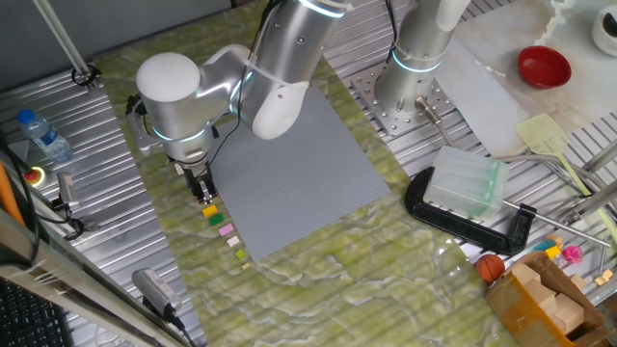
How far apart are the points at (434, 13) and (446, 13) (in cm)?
2.8
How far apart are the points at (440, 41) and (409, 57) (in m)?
0.080
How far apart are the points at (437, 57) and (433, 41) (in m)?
0.064
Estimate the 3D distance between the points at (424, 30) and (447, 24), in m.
0.050
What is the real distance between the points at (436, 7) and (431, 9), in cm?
1.6
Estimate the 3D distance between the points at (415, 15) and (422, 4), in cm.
4.6
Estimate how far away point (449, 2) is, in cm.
87.8
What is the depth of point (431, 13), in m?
0.926
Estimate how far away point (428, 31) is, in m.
0.970
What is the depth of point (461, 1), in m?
0.893
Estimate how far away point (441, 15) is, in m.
0.915
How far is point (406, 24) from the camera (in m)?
1.007
